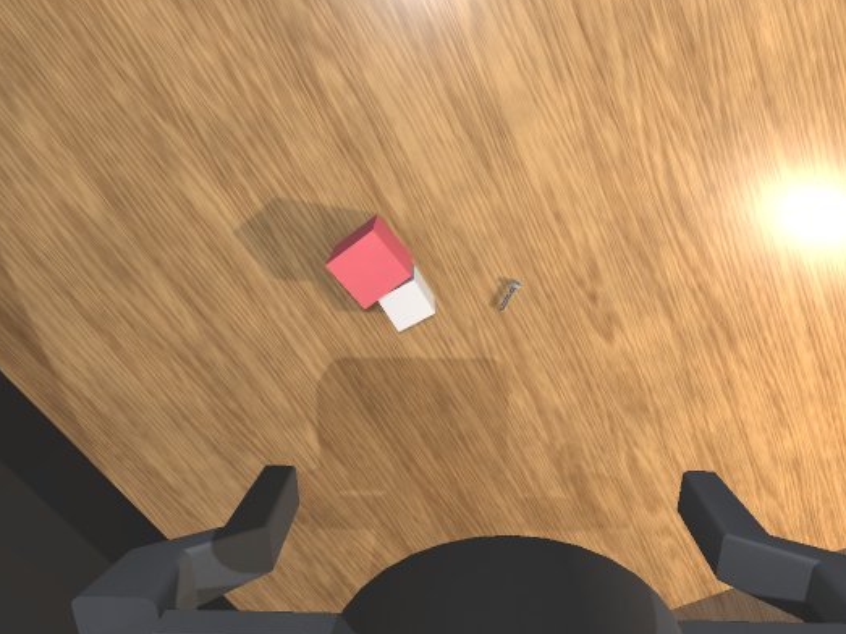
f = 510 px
Question: fingertips to the cube seen at (408,301) under 20 inches? Yes or no?
Answer: yes

Question: My fingers vs the bolt seen at (511,290): how far apart, left to right (inches)? Count right as positive.
Answer: 1.5

Question: The spot at pixel (368,280), the spot at pixel (482,285): which is nearer to the fingertips?
Answer: spot at pixel (368,280)

Question: please estimate depth for the bolt seen at (511,290)
Use inches.
Answer: 16.1

Question: I need the distance from the fingertips to the block seen at (371,262). Use inches.
Answer: 9.0

